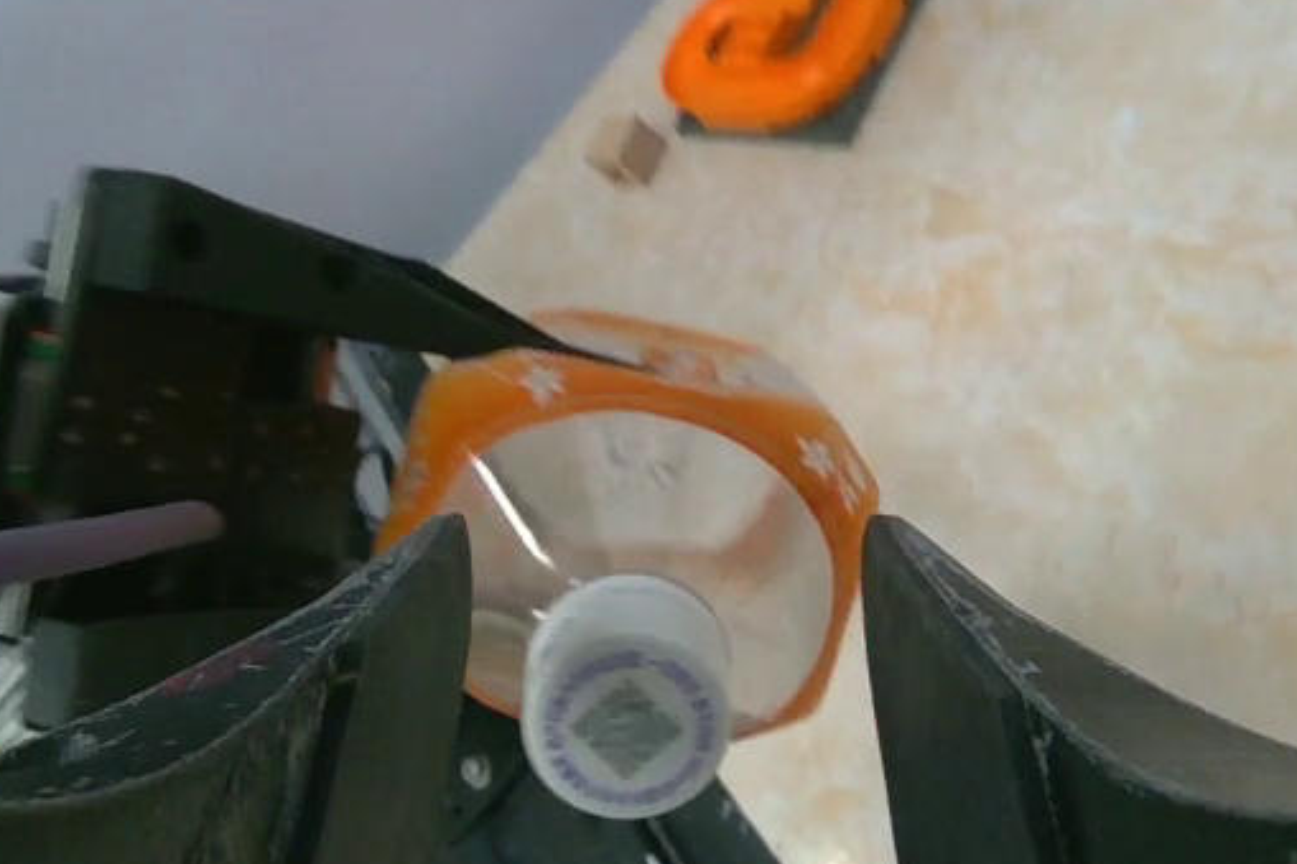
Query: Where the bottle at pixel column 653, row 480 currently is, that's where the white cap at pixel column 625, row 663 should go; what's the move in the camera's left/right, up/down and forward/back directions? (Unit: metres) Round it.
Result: 0.00 meters right; 0.02 meters up; 0.05 meters forward.
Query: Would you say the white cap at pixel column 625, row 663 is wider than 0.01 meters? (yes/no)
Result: Yes.
